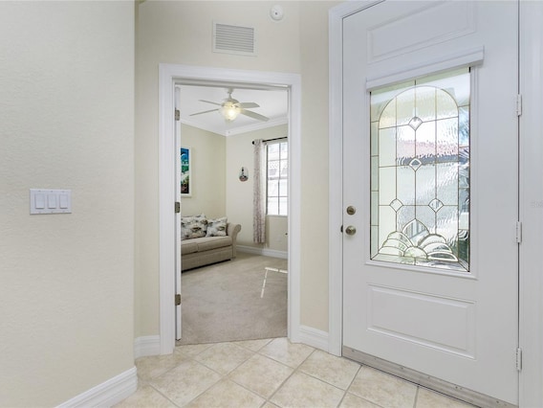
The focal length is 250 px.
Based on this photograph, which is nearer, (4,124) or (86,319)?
(4,124)

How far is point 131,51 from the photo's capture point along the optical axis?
149 cm

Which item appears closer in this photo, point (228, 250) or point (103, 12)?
point (103, 12)

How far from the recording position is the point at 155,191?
1845 mm

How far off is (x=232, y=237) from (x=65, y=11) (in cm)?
415

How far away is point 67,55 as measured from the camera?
1.21 m

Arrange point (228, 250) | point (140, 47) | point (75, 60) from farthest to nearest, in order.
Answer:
point (228, 250) > point (140, 47) > point (75, 60)

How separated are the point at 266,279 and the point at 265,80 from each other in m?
2.76

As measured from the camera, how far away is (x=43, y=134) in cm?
114

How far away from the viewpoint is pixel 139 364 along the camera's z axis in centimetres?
173

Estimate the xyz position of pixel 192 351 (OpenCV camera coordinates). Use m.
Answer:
(-0.61, 1.13, 1.92)

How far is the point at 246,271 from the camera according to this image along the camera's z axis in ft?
13.8

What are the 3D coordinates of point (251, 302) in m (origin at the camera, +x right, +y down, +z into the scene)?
(-0.23, 1.12, 2.89)

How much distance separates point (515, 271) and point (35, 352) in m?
2.38

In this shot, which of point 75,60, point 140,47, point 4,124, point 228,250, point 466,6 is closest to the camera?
point 4,124

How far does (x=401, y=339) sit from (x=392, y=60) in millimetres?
1784

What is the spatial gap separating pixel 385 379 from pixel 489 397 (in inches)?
19.9

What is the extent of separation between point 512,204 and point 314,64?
5.00 ft

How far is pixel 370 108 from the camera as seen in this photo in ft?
5.78

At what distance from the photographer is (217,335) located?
7.07ft

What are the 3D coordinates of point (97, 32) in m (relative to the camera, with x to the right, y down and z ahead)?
(-0.95, -0.93, 1.33)

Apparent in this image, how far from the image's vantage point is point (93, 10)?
4.28 feet

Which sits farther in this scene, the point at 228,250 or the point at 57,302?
the point at 228,250
